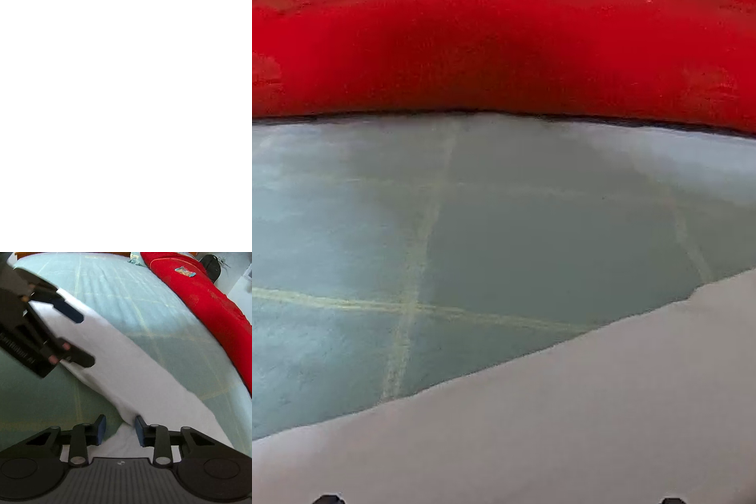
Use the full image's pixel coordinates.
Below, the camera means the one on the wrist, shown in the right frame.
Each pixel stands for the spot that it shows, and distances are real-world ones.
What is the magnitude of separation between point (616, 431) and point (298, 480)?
0.123m

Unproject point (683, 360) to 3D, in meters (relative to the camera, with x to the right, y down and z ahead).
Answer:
(0.082, 0.047, 0.261)

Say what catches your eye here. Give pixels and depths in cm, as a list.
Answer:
- long red quilt (510, 50): 51.4 cm
- white garment (510, 435): 22.0 cm

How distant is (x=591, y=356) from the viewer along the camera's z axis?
262mm

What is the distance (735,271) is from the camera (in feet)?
1.123

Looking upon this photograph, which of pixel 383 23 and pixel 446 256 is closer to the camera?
pixel 446 256

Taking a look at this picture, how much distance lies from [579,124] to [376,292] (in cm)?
30.0

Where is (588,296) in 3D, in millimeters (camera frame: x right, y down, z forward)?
(44, 22, 309)

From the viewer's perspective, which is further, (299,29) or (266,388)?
(299,29)

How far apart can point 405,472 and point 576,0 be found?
479 millimetres

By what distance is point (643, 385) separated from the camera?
0.246 m

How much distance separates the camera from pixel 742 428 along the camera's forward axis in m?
0.224

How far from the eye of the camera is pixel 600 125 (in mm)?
536

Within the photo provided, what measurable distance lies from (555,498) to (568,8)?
1.505 feet

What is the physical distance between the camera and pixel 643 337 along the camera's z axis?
0.900 ft

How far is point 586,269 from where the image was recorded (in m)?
0.331

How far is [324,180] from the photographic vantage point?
41.0cm

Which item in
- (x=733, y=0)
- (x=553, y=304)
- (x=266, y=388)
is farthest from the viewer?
(x=733, y=0)
